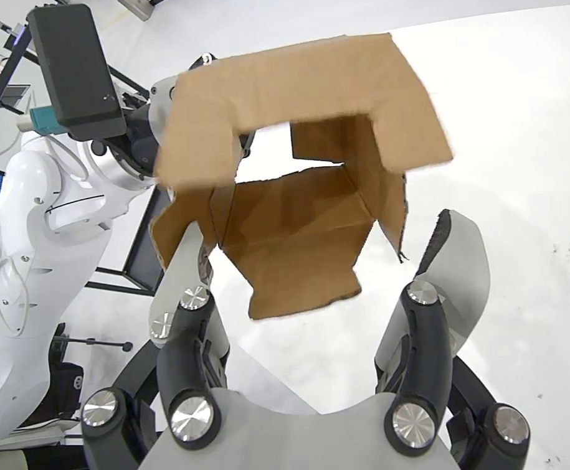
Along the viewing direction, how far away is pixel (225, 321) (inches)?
21.7 inches or so.
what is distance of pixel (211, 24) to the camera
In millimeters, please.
The depth is 2801 millimeters.
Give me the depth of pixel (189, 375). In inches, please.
Estimated at 2.9 inches.
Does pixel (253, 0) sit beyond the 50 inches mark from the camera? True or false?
true
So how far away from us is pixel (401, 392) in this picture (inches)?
I'd estimate 2.6 inches.
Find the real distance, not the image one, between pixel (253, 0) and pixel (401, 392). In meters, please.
Close to 3.109 meters.
